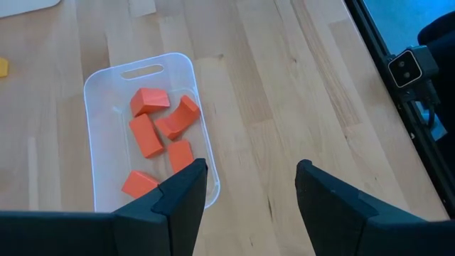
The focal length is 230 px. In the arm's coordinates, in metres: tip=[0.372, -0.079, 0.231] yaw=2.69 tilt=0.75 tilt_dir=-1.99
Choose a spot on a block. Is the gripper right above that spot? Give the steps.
Block: at (141, 124)
Where the gripper would land: (243, 207)
Gap right in the image ≈ -0.149 m
Gap up in the image ≈ 0.115 m
Image right, in the arm's axes = (cos(yaw), sin(yaw)) = (cos(2.69), sin(2.69)) = (-0.900, 0.436)
Image up, in the arm's axes = (-sin(yaw), cos(yaw)) = (-0.436, -0.900)
Move = gap right × image right + gap up × image up = -0.149 × (-0.900, 0.436) + 0.115 × (-0.436, -0.900) = (0.084, -0.168) m
Goal = tip + move = (0.372, -0.079) + (0.084, -0.168) = (0.456, -0.247) m
Distance to move = √(0.084² + (-0.168)²) = 0.188 m
Lined up (within 0.02 m)? 0.188 ≥ 0.02, so no
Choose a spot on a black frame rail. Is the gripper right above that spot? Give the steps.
Black frame rail: at (439, 173)
Where the gripper would land: (243, 207)
Gap right in the image ≈ 0.283 m
Gap up in the image ≈ 0.045 m
Image right, in the arm's axes = (cos(yaw), sin(yaw)) = (cos(2.69), sin(2.69)) = (-0.900, 0.436)
Image up, in the arm's axes = (-sin(yaw), cos(yaw)) = (-0.436, -0.900)
Move = gap right × image right + gap up × image up = 0.283 × (-0.900, 0.436) + 0.045 × (-0.436, -0.900) = (-0.274, 0.083) m
Goal = tip + move = (0.372, -0.079) + (-0.274, 0.083) = (0.098, 0.004) m
Distance to move = √((-0.274)² + 0.083²) = 0.286 m
Lined up (within 0.02 m)? 0.286 ≥ 0.02, so no
